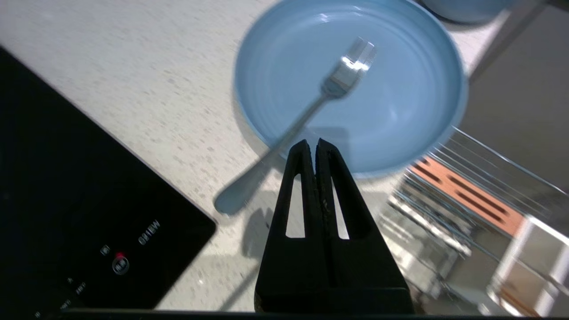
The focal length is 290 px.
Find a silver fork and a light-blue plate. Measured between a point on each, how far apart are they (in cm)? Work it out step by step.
Silver fork: pixel (354, 63), depth ≈ 25.7 cm
Light-blue plate: pixel (398, 116), depth ≈ 23.9 cm
Gap in the image plane ≈ 6.0 cm
Depth gap = 25.7 − 23.9 = 1.8 cm
Total distance = √(gap in the image plane² + depth gap²) = √(6.0² + 1.8²) = 6.3 cm
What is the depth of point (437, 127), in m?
0.224
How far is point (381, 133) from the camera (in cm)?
23.5
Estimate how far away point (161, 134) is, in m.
0.259
